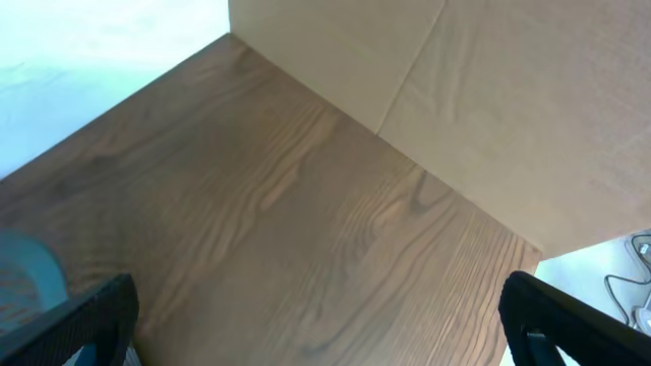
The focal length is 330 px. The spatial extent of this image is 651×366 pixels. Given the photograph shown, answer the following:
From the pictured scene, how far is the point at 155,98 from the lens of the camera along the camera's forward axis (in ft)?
2.123

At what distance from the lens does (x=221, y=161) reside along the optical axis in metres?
0.607

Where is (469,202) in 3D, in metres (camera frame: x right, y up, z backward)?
(0.289, -0.042, -0.648)

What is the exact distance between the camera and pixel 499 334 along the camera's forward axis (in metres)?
0.541

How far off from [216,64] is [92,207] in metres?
0.373

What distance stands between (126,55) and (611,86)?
0.725 metres

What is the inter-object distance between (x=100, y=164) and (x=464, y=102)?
61.6 centimetres

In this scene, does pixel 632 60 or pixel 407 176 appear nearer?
pixel 632 60

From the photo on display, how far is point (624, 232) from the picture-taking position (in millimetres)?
490

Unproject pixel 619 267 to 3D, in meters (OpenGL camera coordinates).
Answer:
(0.600, -0.174, -0.660)

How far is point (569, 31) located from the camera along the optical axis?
0.367 meters

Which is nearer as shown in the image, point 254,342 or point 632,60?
point 632,60

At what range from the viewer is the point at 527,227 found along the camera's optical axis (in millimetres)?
603

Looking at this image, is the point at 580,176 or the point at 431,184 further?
the point at 431,184

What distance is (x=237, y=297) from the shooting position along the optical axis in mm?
506

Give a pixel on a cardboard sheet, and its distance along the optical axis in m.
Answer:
[459,102], 0.515 m

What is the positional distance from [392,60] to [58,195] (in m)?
0.588

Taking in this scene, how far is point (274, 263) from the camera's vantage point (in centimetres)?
53.8
